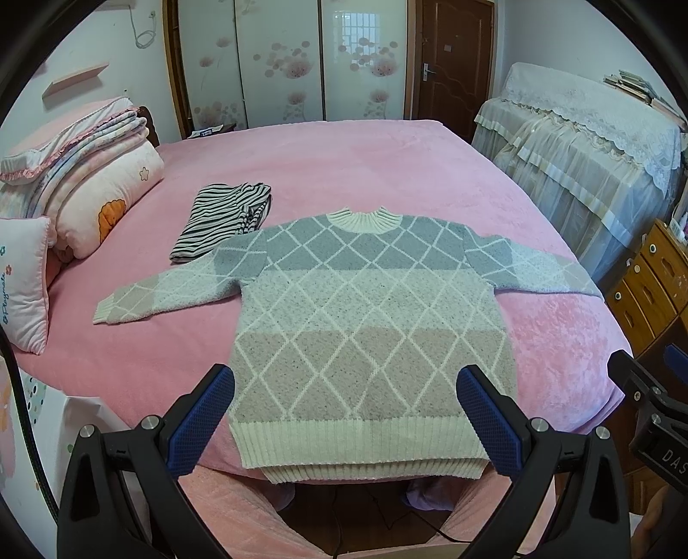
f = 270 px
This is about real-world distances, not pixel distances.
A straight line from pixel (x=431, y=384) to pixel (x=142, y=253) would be 72.7cm long.
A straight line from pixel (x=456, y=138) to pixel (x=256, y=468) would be 149.4cm long.
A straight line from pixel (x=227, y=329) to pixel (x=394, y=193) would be 54.0cm long.
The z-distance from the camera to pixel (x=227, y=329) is 39.5cm.
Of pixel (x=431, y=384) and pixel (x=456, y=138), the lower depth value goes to pixel (x=431, y=384).
